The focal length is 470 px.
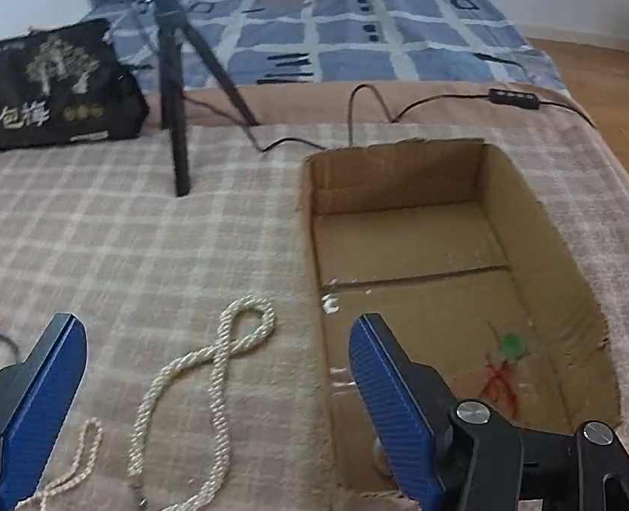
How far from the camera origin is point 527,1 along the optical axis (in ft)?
4.663

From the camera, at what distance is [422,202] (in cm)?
39.8

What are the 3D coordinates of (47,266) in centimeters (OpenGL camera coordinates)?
(-23.6, -1.5, -36.7)

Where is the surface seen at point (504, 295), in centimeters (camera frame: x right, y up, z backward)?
(14.6, -3.3, -33.4)

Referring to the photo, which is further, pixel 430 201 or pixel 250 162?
pixel 250 162

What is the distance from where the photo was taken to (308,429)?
27.4 cm

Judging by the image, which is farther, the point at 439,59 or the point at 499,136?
the point at 439,59

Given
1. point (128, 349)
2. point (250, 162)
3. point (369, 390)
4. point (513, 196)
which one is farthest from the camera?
point (250, 162)

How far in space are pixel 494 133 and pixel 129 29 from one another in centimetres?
75.7

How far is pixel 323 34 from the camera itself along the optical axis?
748 mm

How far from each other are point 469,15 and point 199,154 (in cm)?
68.2

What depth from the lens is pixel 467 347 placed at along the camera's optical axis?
0.307 metres

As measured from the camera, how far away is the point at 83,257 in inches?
14.74

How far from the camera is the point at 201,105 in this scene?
0.551 m

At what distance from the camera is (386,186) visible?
387 mm

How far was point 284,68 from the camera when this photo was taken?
0.654 meters

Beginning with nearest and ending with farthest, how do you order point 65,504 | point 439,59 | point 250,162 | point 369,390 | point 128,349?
point 369,390
point 65,504
point 128,349
point 250,162
point 439,59

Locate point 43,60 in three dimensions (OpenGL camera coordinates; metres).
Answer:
(-0.307, 0.223, -0.433)

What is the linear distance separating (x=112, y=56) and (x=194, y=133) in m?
0.131

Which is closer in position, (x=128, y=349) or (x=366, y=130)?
(x=128, y=349)

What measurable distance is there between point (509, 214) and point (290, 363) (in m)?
0.205

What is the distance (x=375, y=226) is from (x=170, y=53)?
24.6 cm

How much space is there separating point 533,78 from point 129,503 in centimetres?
71.2
